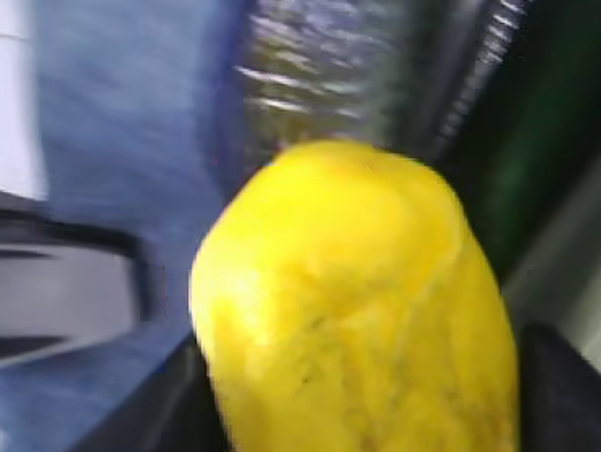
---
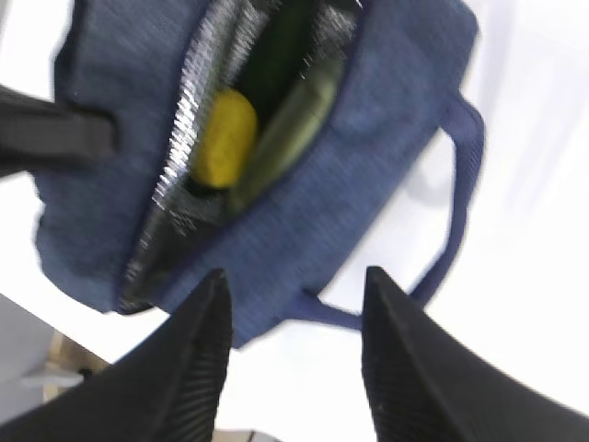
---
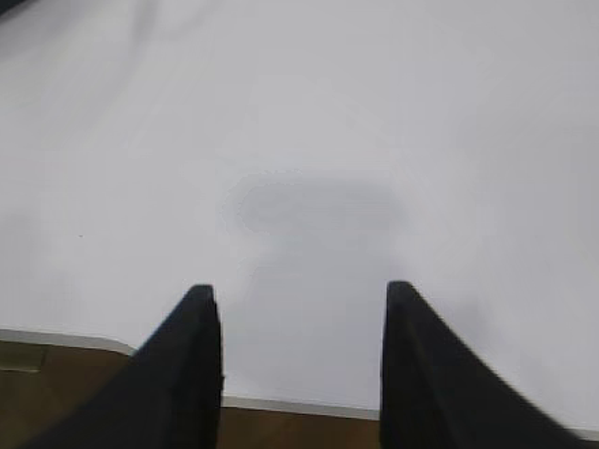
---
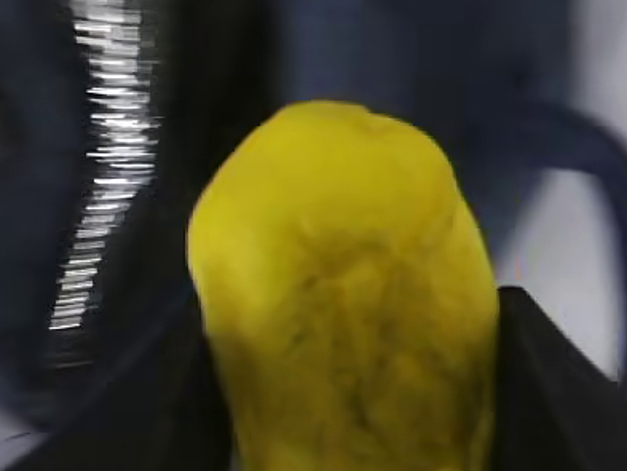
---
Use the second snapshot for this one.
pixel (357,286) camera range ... 13.8 inches
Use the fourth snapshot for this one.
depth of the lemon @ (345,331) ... 4.1 inches
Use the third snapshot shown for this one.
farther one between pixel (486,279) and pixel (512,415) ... Pixel (486,279)
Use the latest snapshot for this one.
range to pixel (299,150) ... 4.2 inches
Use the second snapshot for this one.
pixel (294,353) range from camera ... 15.2 inches
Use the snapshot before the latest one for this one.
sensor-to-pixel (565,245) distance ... 16.4 inches
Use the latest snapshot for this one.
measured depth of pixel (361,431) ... 4.1 inches
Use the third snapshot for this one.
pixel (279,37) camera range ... 19.7 inches
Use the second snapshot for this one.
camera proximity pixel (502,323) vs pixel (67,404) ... Pixel (67,404)
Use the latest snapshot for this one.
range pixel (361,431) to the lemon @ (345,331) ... 0.5 inches
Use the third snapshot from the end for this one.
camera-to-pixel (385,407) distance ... 3.7 inches
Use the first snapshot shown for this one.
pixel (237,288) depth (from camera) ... 3.9 inches
